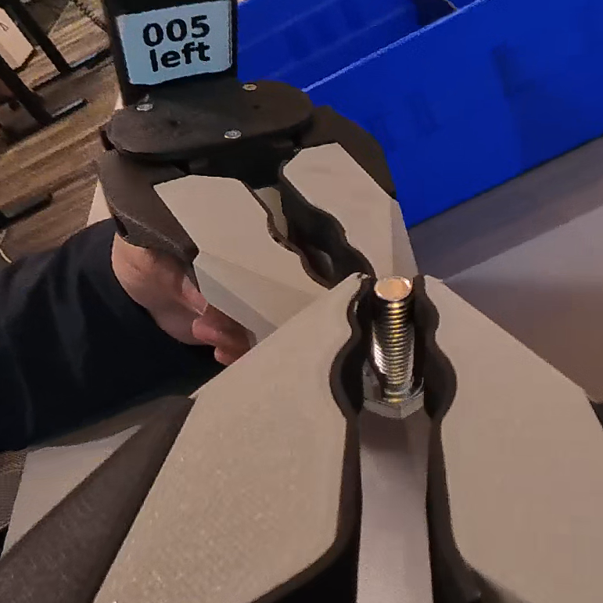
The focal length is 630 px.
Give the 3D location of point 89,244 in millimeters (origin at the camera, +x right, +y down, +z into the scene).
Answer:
(-106, -28, 352)

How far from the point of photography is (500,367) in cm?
9.8

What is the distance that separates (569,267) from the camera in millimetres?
283

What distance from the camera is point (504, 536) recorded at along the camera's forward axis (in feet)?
0.228

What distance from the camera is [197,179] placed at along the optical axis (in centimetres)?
21.1

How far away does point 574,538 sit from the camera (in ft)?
0.223

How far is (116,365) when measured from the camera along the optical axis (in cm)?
35.4

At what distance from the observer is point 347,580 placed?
0.243 feet

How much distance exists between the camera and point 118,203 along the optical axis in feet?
0.667

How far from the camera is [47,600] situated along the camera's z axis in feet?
0.228
